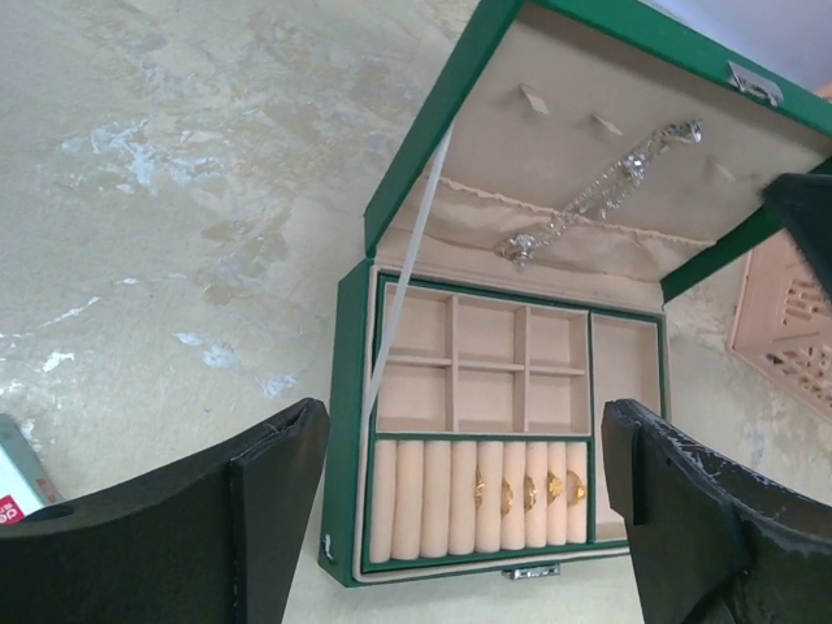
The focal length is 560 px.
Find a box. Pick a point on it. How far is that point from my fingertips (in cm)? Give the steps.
Where the fingertips would meet: pixel (471, 412), depth ≈ 14.8 cm
Box: pixel (601, 139), depth ≈ 27.5 cm
Forward = object depth − fingertip depth = 27.5 − 14.8 = 12.7 cm
Right of the fingertips ≈ 5.7 cm
Down from the fingertips ≈ -11.2 cm
Distance = √(forward² + right² + down²) = √(12.7² + 5.7² + (-11.2)²) = 17.9 cm
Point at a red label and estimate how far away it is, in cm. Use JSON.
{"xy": [4, 506], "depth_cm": 23.7}
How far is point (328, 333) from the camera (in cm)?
34.7
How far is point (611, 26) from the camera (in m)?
0.199
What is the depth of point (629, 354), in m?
0.411
